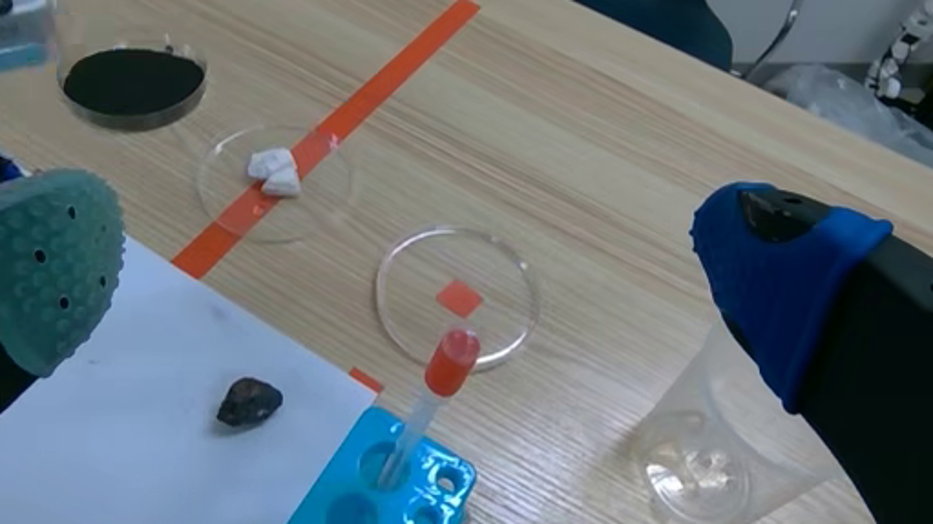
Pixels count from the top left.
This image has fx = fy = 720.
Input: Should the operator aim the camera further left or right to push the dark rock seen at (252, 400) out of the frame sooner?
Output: right
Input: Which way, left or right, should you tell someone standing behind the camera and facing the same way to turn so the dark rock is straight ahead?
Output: left
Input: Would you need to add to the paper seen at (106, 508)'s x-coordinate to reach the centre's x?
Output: yes
